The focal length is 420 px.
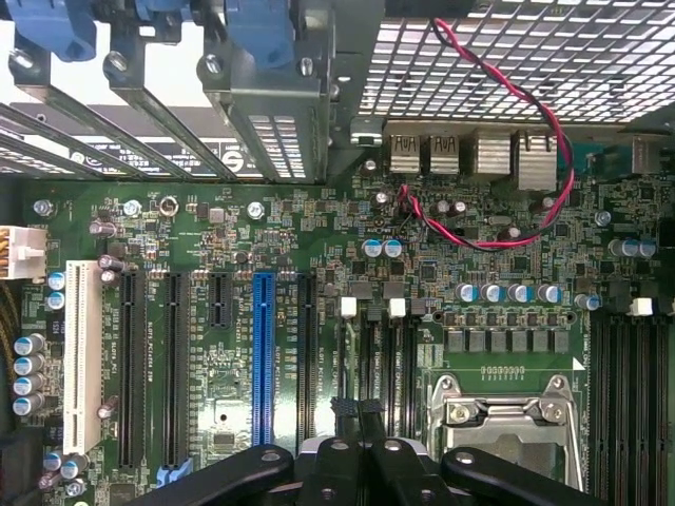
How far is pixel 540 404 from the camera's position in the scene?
0.657ft

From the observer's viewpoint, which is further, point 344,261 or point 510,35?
point 344,261

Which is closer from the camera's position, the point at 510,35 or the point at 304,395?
the point at 510,35

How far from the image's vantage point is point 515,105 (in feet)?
0.499

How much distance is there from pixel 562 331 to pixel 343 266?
0.365 feet

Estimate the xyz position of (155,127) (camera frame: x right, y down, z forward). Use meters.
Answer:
(-0.053, -0.039, 0.121)

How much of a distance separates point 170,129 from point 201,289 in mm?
95

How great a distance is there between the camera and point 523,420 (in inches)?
7.80

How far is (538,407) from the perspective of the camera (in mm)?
201

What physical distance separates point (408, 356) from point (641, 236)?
0.134 metres

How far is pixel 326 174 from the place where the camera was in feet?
0.635

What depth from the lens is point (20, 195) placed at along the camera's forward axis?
19.5 cm

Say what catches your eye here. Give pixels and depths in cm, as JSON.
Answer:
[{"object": "metal CPU bracket", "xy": [506, 416], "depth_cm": 19.8}]

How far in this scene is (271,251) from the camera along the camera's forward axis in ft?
0.659

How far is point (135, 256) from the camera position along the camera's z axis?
19.8 centimetres

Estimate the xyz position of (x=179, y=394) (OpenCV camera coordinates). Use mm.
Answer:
(-75, 66, 198)

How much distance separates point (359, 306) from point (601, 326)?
0.121 meters

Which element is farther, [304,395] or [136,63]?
[304,395]
